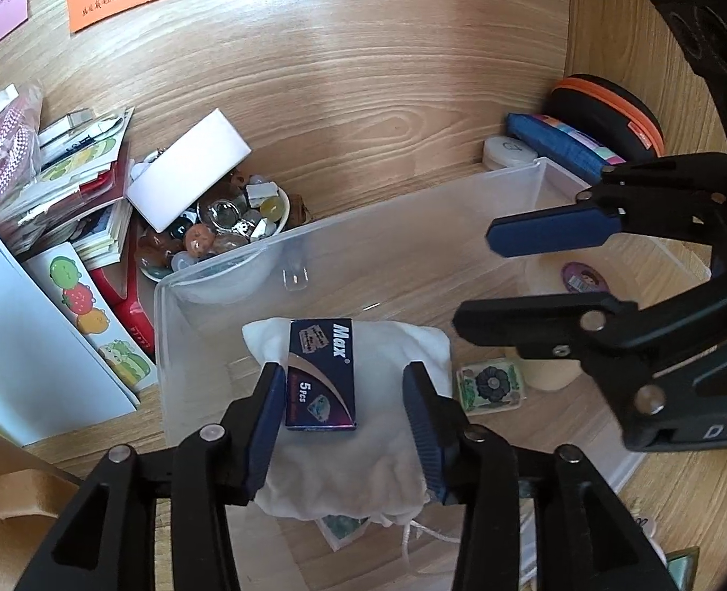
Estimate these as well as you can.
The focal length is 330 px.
From the camera, how far is point 330,105, in centimeters? 23.3
20 cm: is point 267,534 farther than that from the camera? Write 1 for yes and 0 for no. 0
In the actual world, point 626,302 is how far from point 267,534, in centimeters? 16.9
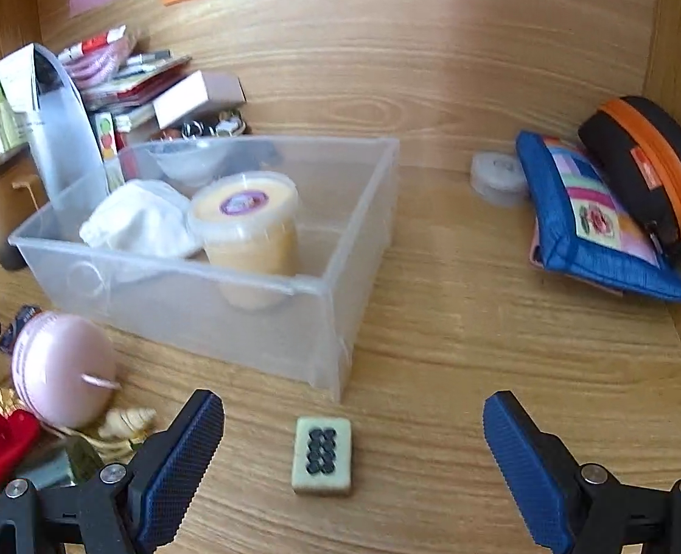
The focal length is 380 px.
From the camera, how far is point 339,149, in centimeters? 26.5
14 cm: is point 100,222 farther than that from the camera? Write 1 for yes and 0 for no. 1
In the actual world, point 282,304 is how far from point 253,514, in centimeters? 9.5
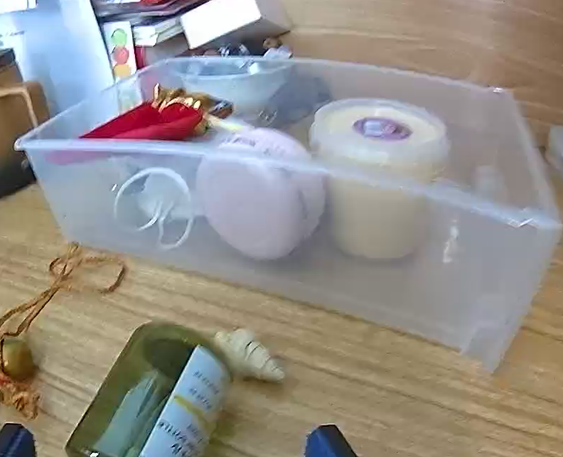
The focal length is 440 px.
From the camera, how far is point 281,141, in centimeters? 20.4
10 cm: is point 281,303 farther than that from the camera? Write 1 for yes and 0 for no. 1
In the actual world, point 306,434 is how far from point 62,148, in centimeters? 17.1
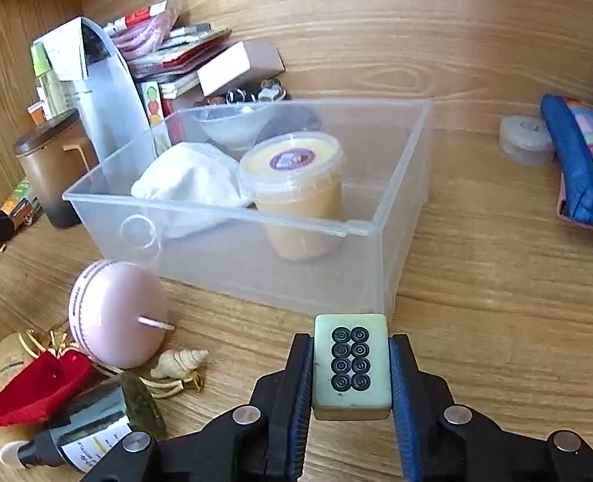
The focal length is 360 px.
From the camera, how far is point 172,76, in centimeters? 38.0
20 cm: is point 489,83 farther than that from the camera? Write 1 for yes and 0 for no. 1
In the actual world, point 109,353 is how far from point 485,451, in centimeters? 18.3
